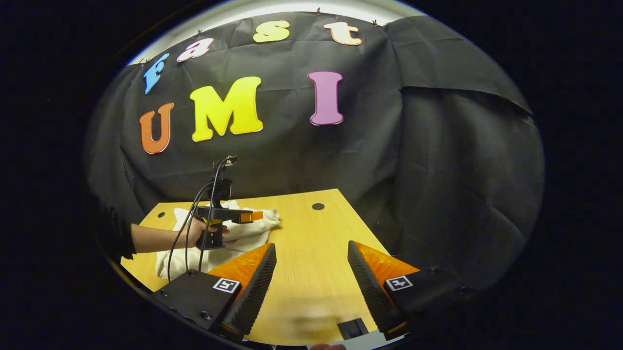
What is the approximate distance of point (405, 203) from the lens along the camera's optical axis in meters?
0.705

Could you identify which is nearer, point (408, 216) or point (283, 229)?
point (283, 229)

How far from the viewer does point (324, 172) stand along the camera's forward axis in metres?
0.783

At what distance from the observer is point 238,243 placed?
421mm

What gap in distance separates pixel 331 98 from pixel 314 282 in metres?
0.789

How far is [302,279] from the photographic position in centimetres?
31.2

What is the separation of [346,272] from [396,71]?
1086mm

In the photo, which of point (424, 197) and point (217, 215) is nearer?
point (217, 215)

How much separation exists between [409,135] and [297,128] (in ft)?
1.810

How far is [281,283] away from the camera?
29.5 cm

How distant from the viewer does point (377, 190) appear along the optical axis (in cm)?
85.2

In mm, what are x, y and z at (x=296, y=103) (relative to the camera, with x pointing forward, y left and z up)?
(617, 68, 381)

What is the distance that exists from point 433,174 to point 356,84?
601 mm

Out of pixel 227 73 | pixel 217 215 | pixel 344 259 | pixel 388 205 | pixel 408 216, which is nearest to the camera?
pixel 217 215

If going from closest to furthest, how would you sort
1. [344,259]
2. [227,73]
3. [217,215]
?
[217,215] < [344,259] < [227,73]

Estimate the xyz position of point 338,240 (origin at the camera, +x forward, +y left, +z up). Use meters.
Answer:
(0.454, -0.086, -0.221)

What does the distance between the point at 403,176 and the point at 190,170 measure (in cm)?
111.2

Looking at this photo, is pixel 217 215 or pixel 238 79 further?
pixel 238 79

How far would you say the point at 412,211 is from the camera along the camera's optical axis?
25.49 inches

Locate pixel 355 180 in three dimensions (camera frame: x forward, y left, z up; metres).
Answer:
(0.826, -0.235, -0.011)

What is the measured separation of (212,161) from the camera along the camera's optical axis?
644 millimetres

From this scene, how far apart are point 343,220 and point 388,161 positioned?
465 mm

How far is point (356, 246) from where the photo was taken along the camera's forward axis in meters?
0.128
